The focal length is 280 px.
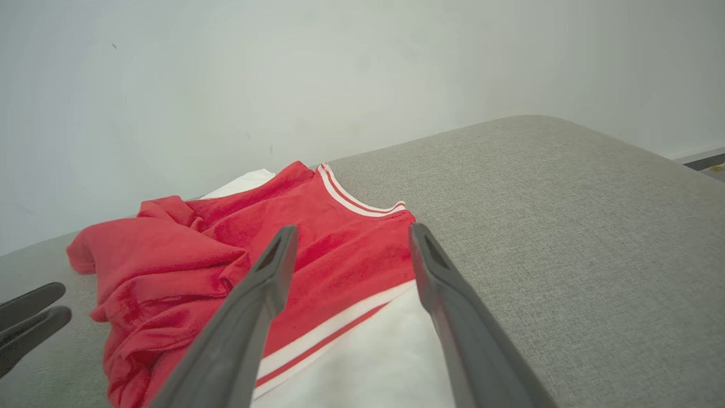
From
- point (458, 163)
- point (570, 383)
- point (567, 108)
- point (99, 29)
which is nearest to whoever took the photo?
point (570, 383)

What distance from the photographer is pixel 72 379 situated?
185mm

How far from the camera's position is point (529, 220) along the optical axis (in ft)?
0.722

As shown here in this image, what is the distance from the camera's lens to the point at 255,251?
0.801ft

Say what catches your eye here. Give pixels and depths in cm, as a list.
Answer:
- garment (187,255): 19.1 cm

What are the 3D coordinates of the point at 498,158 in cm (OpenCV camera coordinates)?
(15.1, -7.6, 31.3)

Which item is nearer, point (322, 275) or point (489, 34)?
point (322, 275)

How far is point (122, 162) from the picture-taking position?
552mm

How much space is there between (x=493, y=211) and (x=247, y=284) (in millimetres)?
214

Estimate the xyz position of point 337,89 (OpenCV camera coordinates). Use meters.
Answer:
(-0.053, -0.259, 0.522)

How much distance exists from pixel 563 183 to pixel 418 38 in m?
0.390

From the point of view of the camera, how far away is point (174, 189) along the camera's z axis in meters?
0.589

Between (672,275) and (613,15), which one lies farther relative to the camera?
(613,15)

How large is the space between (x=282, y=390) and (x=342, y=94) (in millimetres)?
510

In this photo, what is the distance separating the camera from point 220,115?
52.6cm

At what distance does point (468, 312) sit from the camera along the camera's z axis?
71mm

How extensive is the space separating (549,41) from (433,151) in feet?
1.246

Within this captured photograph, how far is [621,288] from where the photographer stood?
0.161 meters
